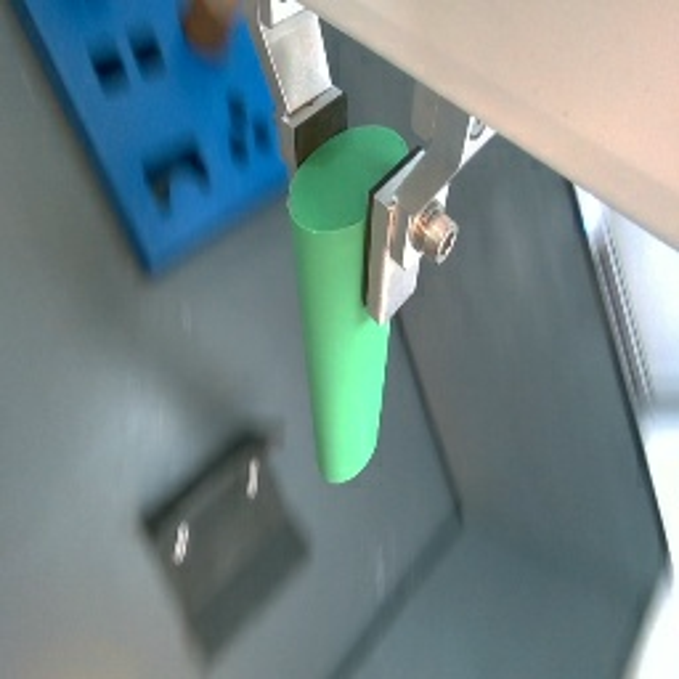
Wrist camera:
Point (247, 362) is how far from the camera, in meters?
0.415 meters

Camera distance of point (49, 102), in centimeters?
34.4 centimeters

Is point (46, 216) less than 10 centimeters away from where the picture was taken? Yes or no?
no

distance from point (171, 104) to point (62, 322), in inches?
6.4 inches

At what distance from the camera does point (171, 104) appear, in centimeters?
34.7 centimeters

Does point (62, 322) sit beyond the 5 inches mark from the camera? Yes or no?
yes

